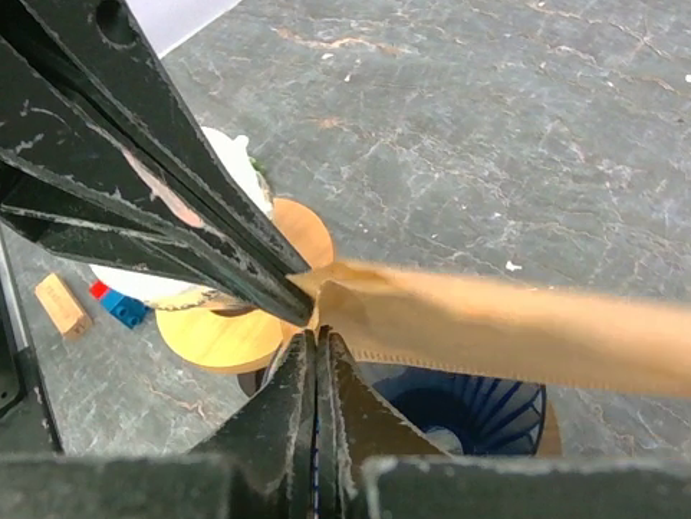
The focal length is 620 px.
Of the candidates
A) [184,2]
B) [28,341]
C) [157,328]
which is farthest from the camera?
[184,2]

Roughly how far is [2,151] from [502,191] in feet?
1.32

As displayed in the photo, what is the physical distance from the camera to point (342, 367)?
0.383ft

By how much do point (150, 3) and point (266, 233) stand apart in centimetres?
73.2

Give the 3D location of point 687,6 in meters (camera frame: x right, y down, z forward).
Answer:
(0.276, -0.204, 0.512)

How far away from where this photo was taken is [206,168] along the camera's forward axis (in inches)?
5.30

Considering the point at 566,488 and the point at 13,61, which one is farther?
the point at 13,61

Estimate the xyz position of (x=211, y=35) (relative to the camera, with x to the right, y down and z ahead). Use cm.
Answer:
(-15.5, -25.9, 71.9)

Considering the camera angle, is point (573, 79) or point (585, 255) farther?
point (573, 79)

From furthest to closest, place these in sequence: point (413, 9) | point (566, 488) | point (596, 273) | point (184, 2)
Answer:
point (184, 2), point (413, 9), point (596, 273), point (566, 488)

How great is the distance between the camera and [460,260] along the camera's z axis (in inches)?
17.72

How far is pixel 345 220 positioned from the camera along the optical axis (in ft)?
1.65

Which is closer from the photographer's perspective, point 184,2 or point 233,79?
point 233,79

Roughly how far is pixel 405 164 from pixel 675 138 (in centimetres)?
19.7

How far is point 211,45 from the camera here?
70.7 cm

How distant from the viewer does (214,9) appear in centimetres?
81.4

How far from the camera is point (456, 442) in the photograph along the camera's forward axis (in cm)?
25.9

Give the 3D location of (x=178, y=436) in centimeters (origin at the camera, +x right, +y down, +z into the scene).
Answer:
(-12.1, 12.8, 44.3)

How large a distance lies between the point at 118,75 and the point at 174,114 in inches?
0.53

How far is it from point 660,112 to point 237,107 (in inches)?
15.01

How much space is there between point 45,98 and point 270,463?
0.08 meters

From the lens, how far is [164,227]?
0.427 ft

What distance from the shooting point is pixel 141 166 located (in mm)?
126
